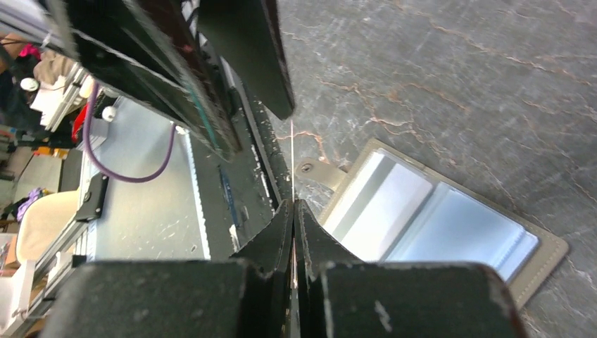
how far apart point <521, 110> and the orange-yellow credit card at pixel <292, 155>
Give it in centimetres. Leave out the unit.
21.3
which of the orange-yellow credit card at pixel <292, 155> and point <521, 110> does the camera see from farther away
orange-yellow credit card at pixel <292, 155>
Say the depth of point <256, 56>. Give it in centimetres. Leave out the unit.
15.0
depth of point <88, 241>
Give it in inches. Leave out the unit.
26.0
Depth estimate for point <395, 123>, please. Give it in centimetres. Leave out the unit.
27.6
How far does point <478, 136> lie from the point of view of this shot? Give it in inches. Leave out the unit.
9.0
